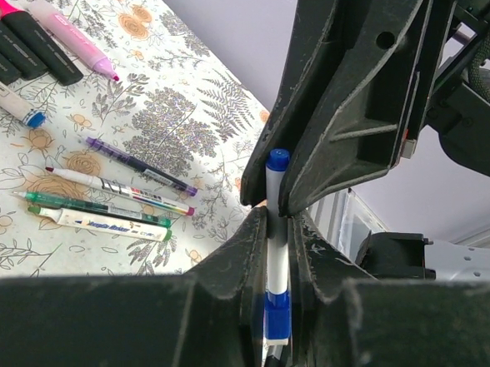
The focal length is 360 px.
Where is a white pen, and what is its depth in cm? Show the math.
Position in the image: (97, 183)
Endpoints: (46, 167), (194, 211)
Span in pixels = sqrt((194 - 46)^2 + (211 - 167)^2) = 154 px
Actual span ≈ 13.2 cm
Depth = focal length * actual span / span in pixels = 360 * 13.2 / 154 = 30.9 cm
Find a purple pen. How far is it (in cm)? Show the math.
Position in the image: (94, 142)
Endpoints: (84, 138), (195, 193)
Span in pixels = sqrt((195 - 84)^2 + (193 - 138)^2) = 124 px
Actual span ≈ 11.6 cm
Depth = focal length * actual span / span in pixels = 360 * 11.6 / 124 = 33.7 cm
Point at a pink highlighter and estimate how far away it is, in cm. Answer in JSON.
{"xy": [41, 8], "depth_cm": 35.3}
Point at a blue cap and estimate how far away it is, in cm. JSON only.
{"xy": [278, 158], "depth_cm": 12.8}
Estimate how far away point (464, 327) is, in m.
0.031
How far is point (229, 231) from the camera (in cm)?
39.6
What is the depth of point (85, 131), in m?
0.328
